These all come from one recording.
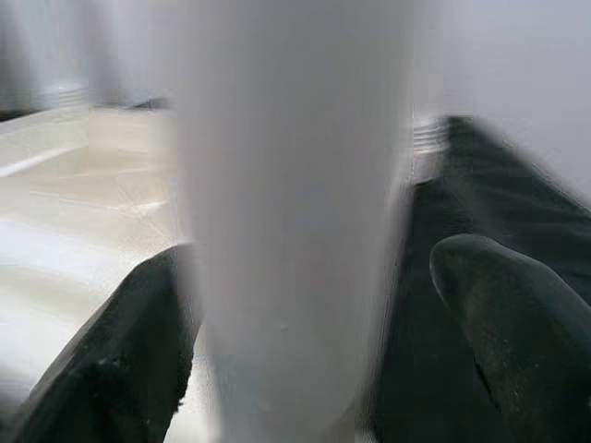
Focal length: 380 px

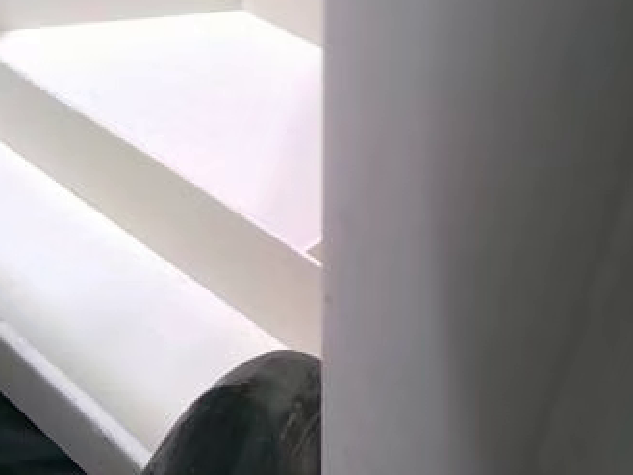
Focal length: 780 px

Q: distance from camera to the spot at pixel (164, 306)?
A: That's 164 mm.
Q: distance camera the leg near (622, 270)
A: Roughly 48 mm.
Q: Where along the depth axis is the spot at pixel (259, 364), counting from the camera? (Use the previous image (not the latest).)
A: Maybe 71 mm.
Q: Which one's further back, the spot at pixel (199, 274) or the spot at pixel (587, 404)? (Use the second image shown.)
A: It would be the spot at pixel (199, 274).
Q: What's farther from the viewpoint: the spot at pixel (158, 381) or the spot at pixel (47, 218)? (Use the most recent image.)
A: The spot at pixel (47, 218), it's more distant.
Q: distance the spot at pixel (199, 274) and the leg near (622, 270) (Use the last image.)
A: 130 mm
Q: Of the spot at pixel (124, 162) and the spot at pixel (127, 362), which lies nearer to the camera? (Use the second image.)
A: The spot at pixel (127, 362) is nearer the lens.
